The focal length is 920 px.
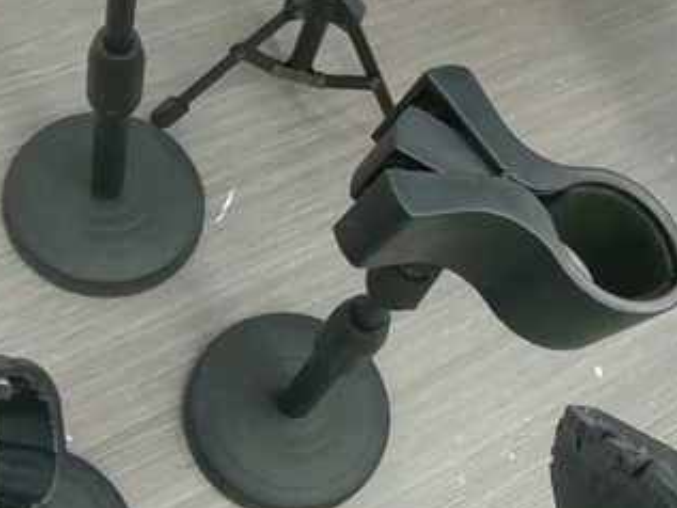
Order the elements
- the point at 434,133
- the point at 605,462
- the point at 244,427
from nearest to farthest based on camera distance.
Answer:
the point at 605,462 → the point at 434,133 → the point at 244,427

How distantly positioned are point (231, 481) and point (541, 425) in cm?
18.4

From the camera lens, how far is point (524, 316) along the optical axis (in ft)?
0.909

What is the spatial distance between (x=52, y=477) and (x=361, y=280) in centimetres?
35.6

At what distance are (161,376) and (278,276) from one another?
0.090 metres

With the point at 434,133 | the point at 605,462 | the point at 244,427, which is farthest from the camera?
the point at 244,427

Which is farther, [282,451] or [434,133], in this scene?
[282,451]

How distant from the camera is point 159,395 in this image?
1.561 feet

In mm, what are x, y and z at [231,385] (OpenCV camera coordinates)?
(-56, 68, 472)

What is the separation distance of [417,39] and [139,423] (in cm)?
31.7

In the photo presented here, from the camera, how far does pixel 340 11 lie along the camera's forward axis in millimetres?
501

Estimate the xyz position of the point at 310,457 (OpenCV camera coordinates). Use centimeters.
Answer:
(-1.5, 10.5, 46.7)

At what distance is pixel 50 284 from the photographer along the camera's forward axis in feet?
1.592

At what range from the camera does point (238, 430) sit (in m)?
0.462

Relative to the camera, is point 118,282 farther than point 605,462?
Yes

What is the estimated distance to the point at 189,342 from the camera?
493 millimetres

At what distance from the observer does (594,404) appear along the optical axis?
0.542 meters

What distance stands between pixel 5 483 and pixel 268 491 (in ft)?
0.914

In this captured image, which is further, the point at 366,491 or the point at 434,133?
the point at 366,491

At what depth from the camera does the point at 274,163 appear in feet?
1.817

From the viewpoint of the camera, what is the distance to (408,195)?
0.799 feet

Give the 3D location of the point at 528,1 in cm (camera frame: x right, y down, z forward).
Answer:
(13.2, -17.7, 66.4)

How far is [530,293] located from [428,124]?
2.24 inches
